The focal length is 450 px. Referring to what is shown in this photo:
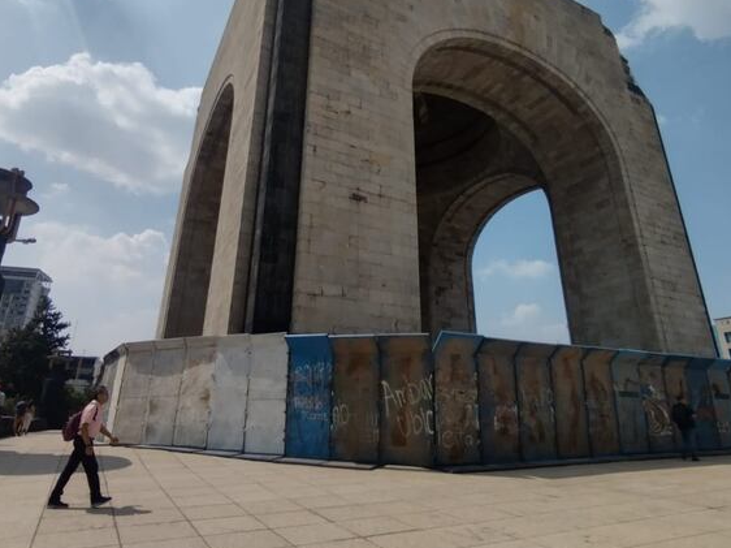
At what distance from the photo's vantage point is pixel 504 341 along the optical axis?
9038 mm

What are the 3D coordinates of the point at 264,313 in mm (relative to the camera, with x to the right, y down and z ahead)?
(-2295, 831, 10538)

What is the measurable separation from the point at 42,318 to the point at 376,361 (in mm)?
42519

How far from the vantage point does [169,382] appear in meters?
11.0

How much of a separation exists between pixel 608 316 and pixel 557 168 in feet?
22.7

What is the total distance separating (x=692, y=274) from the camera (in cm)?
1802

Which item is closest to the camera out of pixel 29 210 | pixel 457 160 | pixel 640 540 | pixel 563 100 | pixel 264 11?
pixel 640 540

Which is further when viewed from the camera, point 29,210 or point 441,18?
point 441,18

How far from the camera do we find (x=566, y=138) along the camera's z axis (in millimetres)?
19494

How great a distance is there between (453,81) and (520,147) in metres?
6.14

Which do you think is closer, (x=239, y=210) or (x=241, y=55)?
(x=239, y=210)

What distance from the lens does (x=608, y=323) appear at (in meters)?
17.7

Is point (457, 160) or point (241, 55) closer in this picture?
point (241, 55)

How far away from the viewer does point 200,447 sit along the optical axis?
10033 mm

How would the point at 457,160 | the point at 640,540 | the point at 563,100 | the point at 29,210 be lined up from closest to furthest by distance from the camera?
1. the point at 640,540
2. the point at 29,210
3. the point at 563,100
4. the point at 457,160

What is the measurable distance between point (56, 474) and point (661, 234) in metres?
20.1

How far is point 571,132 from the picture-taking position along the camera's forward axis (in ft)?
62.9

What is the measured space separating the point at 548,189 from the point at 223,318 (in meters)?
15.8

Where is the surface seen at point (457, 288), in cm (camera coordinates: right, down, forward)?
(543, 70, 2703)

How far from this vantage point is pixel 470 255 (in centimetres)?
2756

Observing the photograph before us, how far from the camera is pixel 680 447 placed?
11215 millimetres

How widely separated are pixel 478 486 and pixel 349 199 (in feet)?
24.2

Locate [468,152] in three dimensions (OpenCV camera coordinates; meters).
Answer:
(5.96, -7.06, 25.53)
